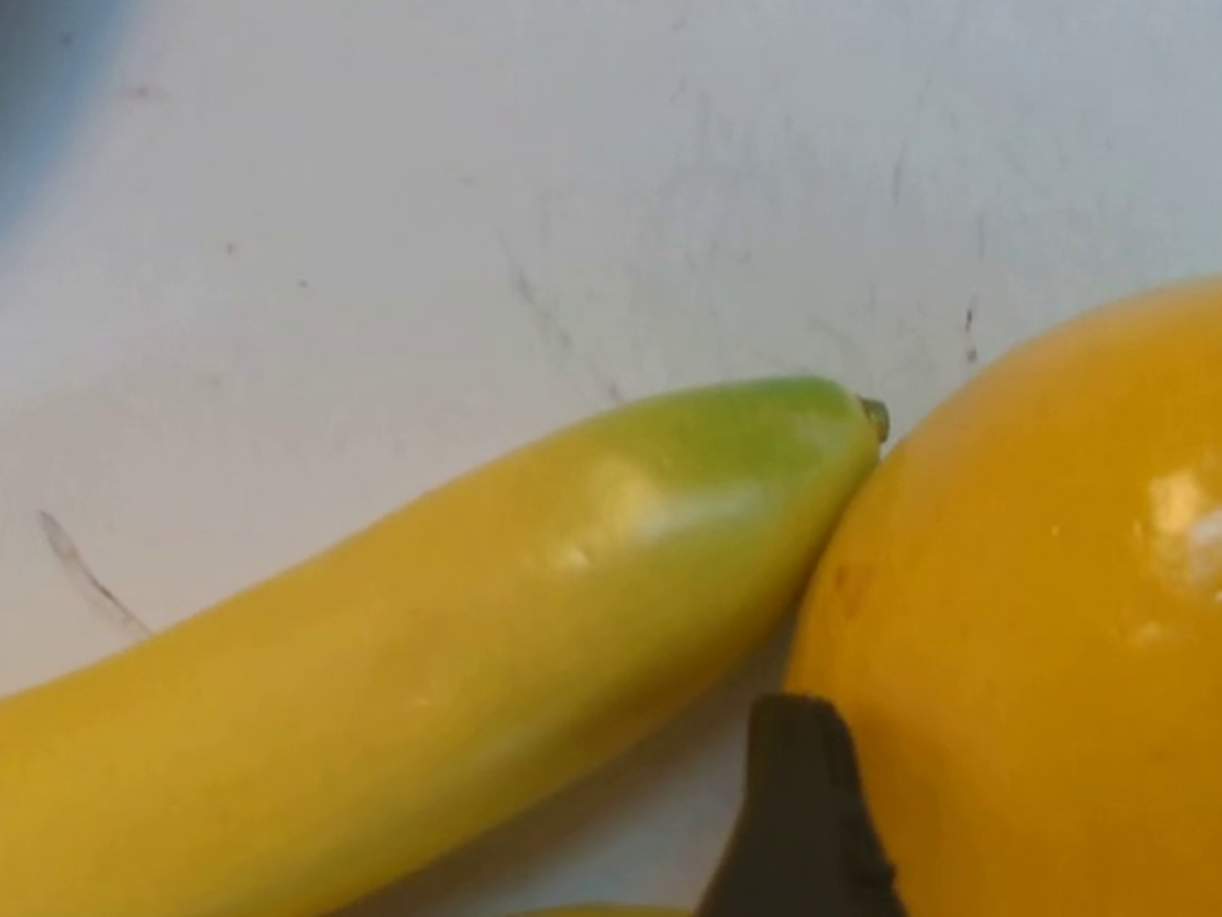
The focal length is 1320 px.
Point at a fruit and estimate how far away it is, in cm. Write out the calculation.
Location: (187, 797)
Endpoints: (336, 548), (472, 837)
Apparent size = √((472 - 336)² + (837 - 548)²) = 319 px
Actual size ≈ 3.3 cm
Depth = focal length × actual size / apparent size = 1320 × 3.3 / 319 = 13.7 cm
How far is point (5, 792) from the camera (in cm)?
13.4
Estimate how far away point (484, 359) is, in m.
0.156
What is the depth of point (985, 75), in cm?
14.5
